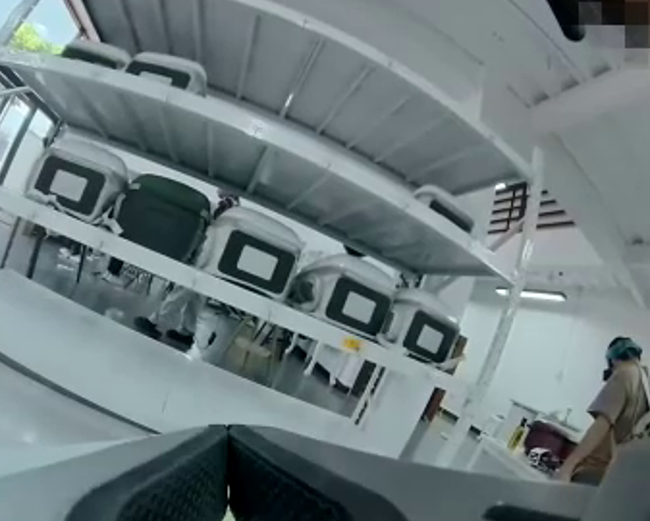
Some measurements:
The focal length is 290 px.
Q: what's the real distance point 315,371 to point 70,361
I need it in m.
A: Around 3.594 metres.
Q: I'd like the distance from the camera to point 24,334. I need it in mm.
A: I'd say 514 millimetres.
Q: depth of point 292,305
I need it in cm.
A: Around 102.4 centimetres.
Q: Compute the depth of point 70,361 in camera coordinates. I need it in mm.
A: It's roughly 558 millimetres from the lens.
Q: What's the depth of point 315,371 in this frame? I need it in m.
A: Somewhere near 3.884 metres.
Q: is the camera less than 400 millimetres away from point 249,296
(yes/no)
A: No.
